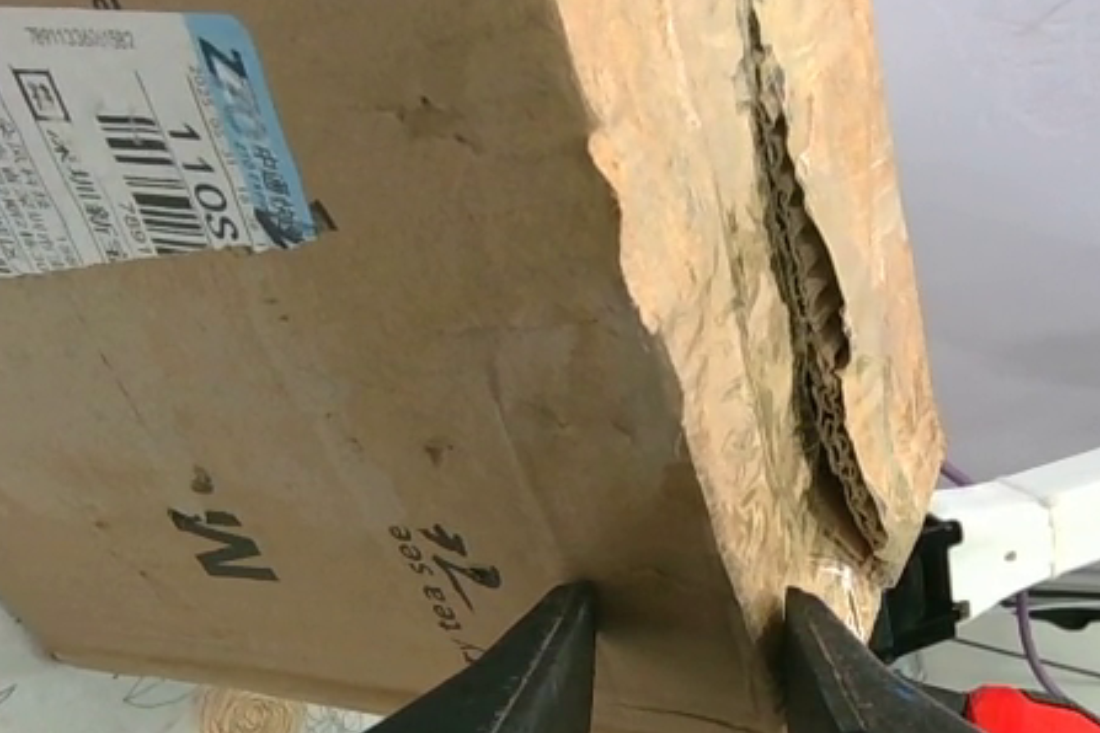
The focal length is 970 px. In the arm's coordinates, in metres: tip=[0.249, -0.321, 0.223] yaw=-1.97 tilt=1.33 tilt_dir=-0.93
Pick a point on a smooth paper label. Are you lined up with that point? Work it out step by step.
Smooth paper label: at (94, 138)
Going straight down, the gripper lands at: (310, 604)
Offset right in the image ≈ -0.062 m
Offset up in the image ≈ 0.062 m
Image right, in the arm's axes = (cos(yaw), sin(yaw)) = (cos(-1.97), sin(-1.97)) = (-0.389, -0.921)
Image up, in the arm's axes = (-sin(yaw), cos(yaw)) = (0.921, -0.389)
Move = offset right × image right + offset up × image up = -0.062 × (-0.389, -0.921) + 0.062 × (0.921, -0.389) = (0.081, 0.033) m
New position = tip + move = (0.249, -0.321) + (0.081, 0.033) = (0.330, -0.288) m
Distance to move = √(0.081² + 0.033²) = 0.087 m
Lined up (within 0.02 m)? 0.087 ≥ 0.02, so no
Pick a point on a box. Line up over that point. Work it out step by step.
Box: at (554, 308)
Going straight down, the gripper lands at: (310, 604)
Offset right in the image ≈ -0.042 m (as if seen from straight overhead; perspective puts the point's pixel right of the landing spot)
Offset up in the image ≈ 0.035 m
Image right, in the arm's axes = (cos(yaw), sin(yaw)) = (cos(-1.97), sin(-1.97)) = (-0.389, -0.921)
Image up, in the arm's axes = (-sin(yaw), cos(yaw)) = (0.921, -0.389)
Move = offset right × image right + offset up × image up = -0.042 × (-0.389, -0.921) + 0.035 × (0.921, -0.389) = (0.049, 0.025) m
New position = tip + move = (0.249, -0.321) + (0.049, 0.025) = (0.298, -0.296) m
Distance to move = √(0.049² + 0.025²) = 0.055 m
Already lined up (within 0.02 m)? 0.055 ≥ 0.02, so no
